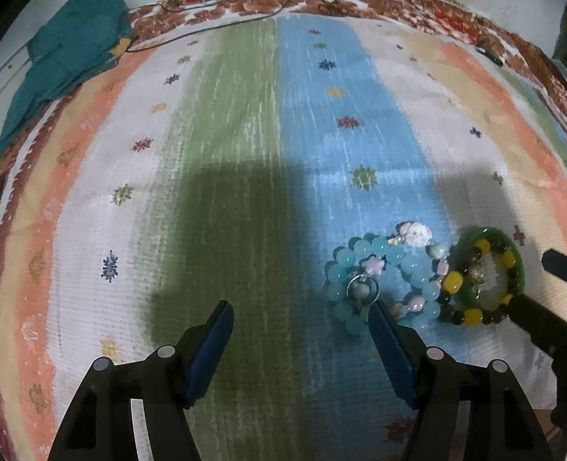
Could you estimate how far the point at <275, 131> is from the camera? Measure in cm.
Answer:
~18.7 cm
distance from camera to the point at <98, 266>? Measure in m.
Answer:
~0.140 m
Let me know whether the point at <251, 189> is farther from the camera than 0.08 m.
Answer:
yep
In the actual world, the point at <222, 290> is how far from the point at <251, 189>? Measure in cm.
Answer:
~7.0 cm
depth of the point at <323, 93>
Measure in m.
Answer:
~0.208 m
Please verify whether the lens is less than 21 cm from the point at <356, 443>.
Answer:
yep
